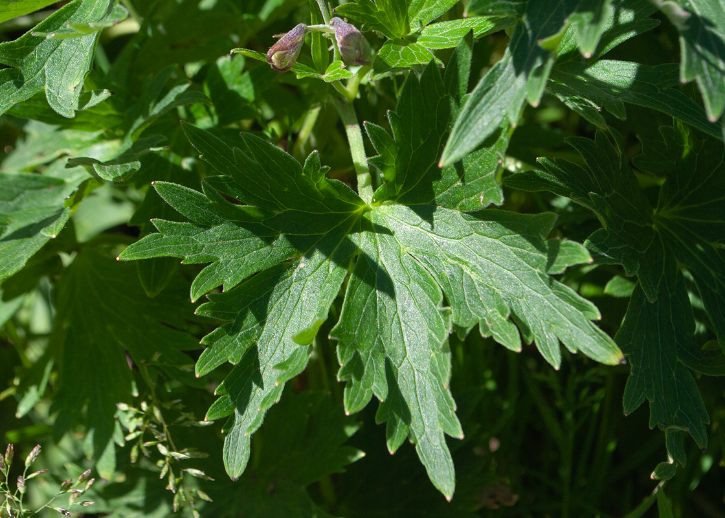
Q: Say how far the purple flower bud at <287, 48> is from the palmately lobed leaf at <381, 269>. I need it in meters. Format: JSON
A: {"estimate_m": 0.065}
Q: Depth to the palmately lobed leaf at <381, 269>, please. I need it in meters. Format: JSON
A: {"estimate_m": 0.244}
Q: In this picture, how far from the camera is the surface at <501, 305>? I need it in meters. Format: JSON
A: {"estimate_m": 0.229}
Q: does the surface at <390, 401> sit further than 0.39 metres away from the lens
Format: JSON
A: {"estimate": false}
